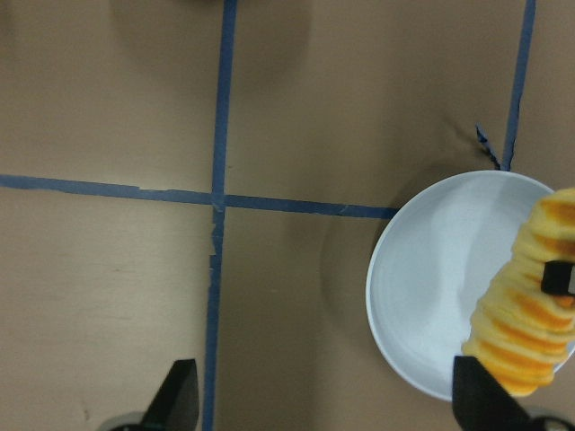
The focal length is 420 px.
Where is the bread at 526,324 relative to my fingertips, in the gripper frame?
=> Right by 13.5 cm / down by 2.1 cm / forward by 9.9 cm
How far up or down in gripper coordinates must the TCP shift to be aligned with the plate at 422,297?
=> Down by 3.6 cm
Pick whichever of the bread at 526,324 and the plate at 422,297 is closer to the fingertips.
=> The bread
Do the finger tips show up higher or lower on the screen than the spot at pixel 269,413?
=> Higher
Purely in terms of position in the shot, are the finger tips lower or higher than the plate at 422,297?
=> Lower
